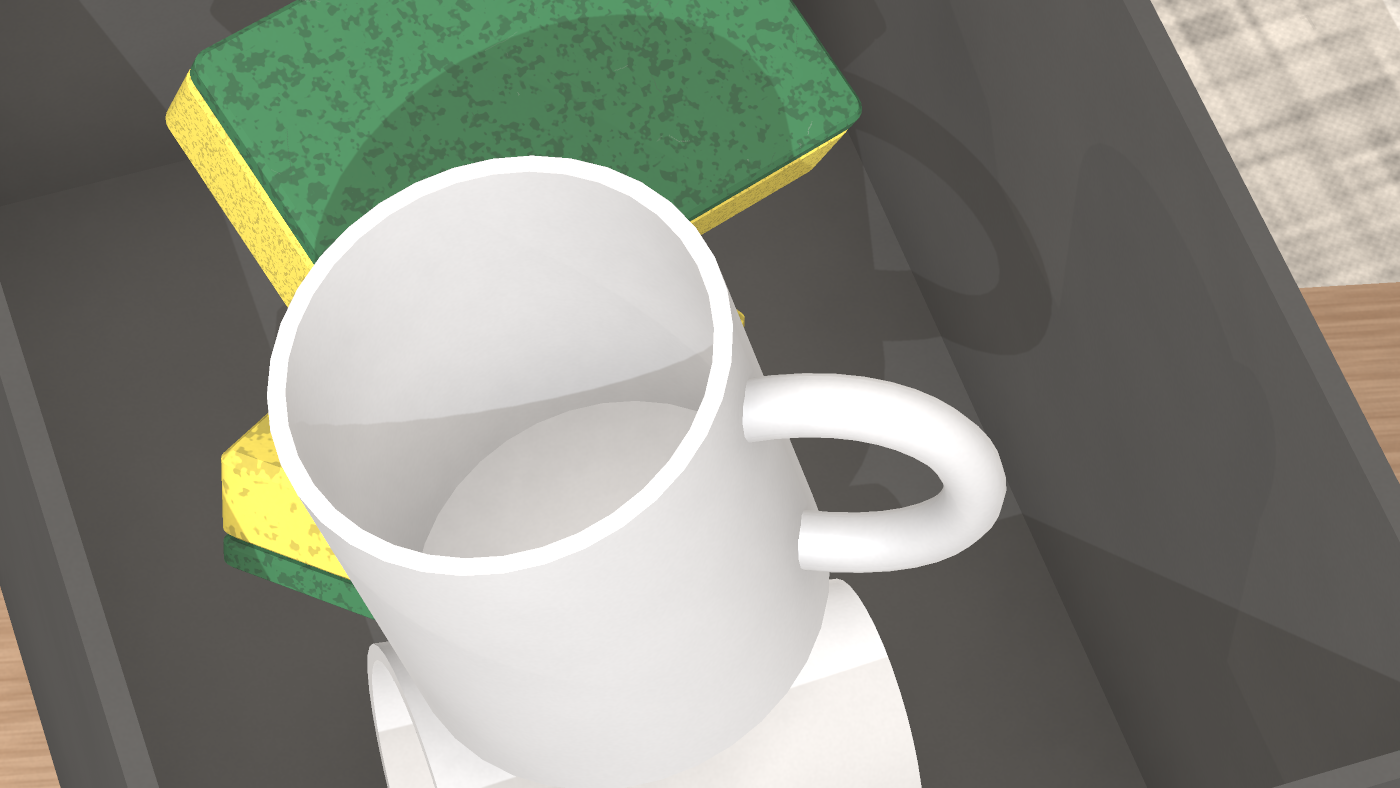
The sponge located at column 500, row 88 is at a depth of 0.80 m.
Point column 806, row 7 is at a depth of 0.95 m.
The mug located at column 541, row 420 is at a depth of 0.78 m.
